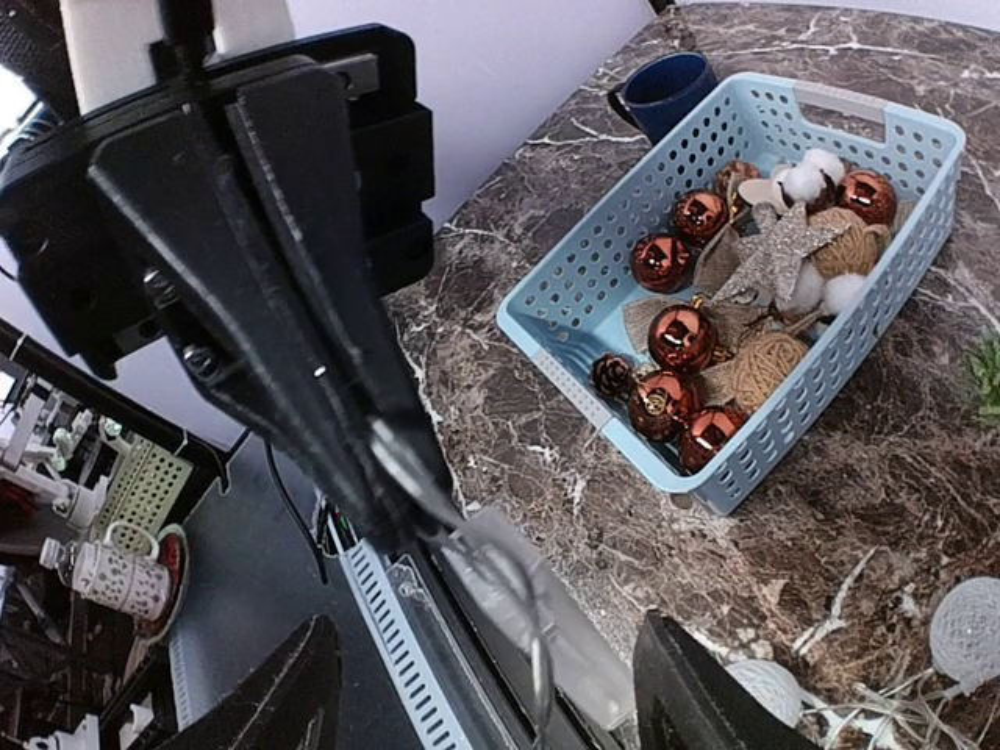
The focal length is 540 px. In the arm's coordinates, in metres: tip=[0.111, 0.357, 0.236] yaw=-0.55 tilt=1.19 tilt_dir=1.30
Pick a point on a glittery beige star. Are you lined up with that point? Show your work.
Glittery beige star: at (772, 257)
Going straight down, the gripper lands at: (722, 681)
Offset right in the picture ≈ 0.098 m
Offset up in the picture ≈ 0.215 m
Picture right, in the arm's axes = (cos(yaw), sin(yaw)) = (cos(-0.55), sin(-0.55)) = (0.853, -0.523)
Picture up, in the arm's axes = (-sin(yaw), cos(yaw)) = (0.523, 0.853)
Move = offset right × picture right + offset up × picture up = 0.098 × (0.853, -0.523) + 0.215 × (0.523, 0.853) = (0.196, 0.132) m
Target = tip + move = (0.111, 0.357) + (0.196, 0.132) = (0.307, 0.489) m
Distance to move = √(0.196² + 0.132²) = 0.236 m
Lined up (within 0.02 m)? 0.236 ≥ 0.02, so no
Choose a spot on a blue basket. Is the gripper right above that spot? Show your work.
Blue basket: at (560, 313)
Going straight down, the gripper lands at: (722, 681)
Offset right in the picture ≈ -0.060 m
Offset up in the picture ≈ 0.272 m
Picture right, in the arm's axes = (cos(yaw), sin(yaw)) = (cos(-0.55), sin(-0.55)) = (0.853, -0.523)
Picture up, in the arm's axes = (-sin(yaw), cos(yaw)) = (0.523, 0.853)
Move = offset right × picture right + offset up × picture up = -0.060 × (0.853, -0.523) + 0.272 × (0.523, 0.853) = (0.091, 0.263) m
Target = tip + move = (0.111, 0.357) + (0.091, 0.263) = (0.202, 0.620) m
Distance to move = √(0.091² + 0.263²) = 0.278 m
Lined up (within 0.02 m)? 0.278 ≥ 0.02, so no
